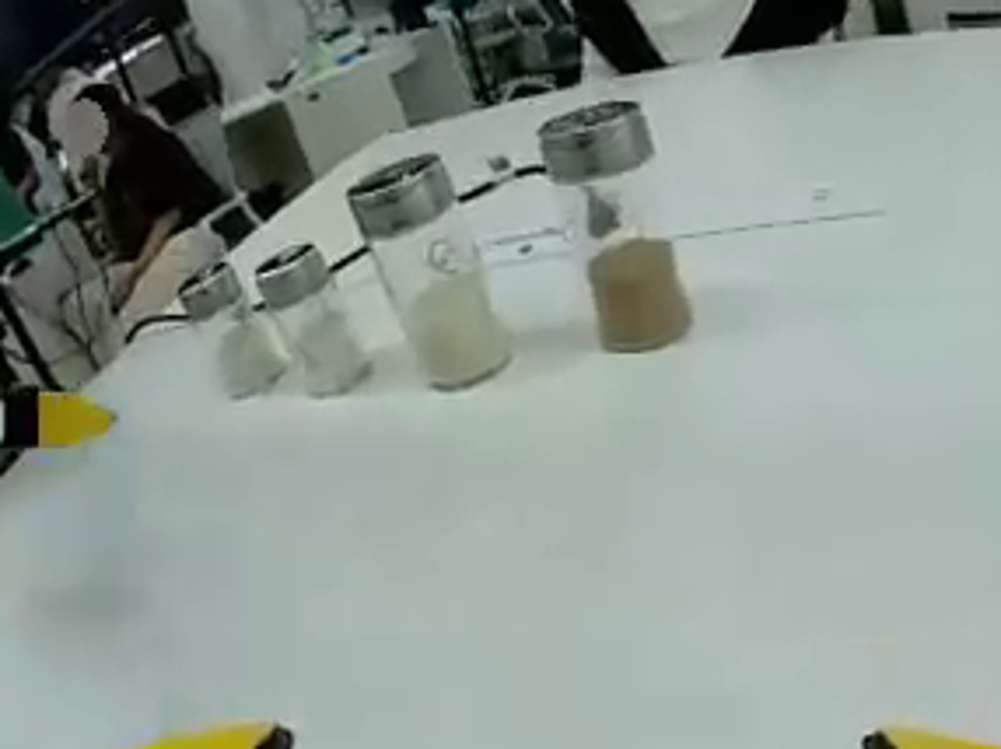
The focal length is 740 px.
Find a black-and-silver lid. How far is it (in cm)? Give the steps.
Position in the image: (411, 190)
Opposite edges: (354, 216), (448, 178)
Size in pixels = sqrt((448 - 354)^2 + (216 - 178)^2) = 101 px
Actual size ≈ 5.2 cm
Distance = focal length * actual size / size in pixels = 740 * 5.2 / 101 = 38.1 cm
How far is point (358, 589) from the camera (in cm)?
30.1
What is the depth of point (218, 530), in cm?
36.8
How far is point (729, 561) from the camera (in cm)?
25.8
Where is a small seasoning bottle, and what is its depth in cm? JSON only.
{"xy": [299, 295], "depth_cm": 41.3}
